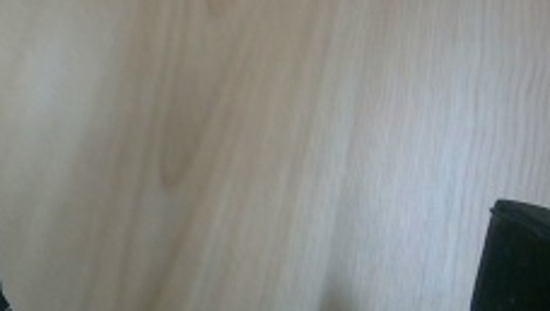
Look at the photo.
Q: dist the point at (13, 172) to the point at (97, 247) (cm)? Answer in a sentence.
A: The point at (13, 172) and the point at (97, 247) sit about 3.4 centimetres from each other.
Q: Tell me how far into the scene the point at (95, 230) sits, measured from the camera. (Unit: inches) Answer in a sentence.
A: Relative to the camera, the point at (95, 230) sits at a depth of 5.4 inches.
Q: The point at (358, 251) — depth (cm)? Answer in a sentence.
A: The point at (358, 251) appears at a camera distance of 14.2 centimetres.
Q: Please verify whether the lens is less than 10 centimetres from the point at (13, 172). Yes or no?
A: No.
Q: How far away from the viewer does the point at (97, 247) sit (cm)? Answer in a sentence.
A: Relative to the camera, the point at (97, 247) sits at a depth of 13.5 centimetres.
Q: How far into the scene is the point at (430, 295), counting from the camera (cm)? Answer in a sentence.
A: Looking through the camera, the point at (430, 295) is about 14.0 centimetres away.
